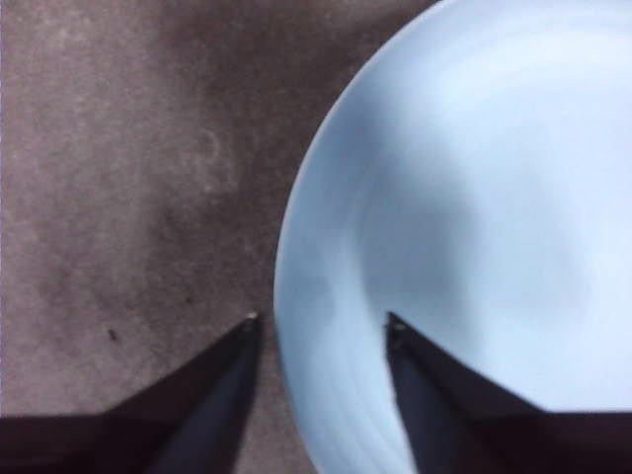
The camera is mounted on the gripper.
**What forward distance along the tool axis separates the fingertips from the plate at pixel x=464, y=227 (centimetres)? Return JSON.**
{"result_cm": 3.4}

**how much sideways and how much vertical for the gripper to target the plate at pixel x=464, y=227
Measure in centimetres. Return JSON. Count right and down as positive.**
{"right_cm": 5.0, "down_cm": -2.0}

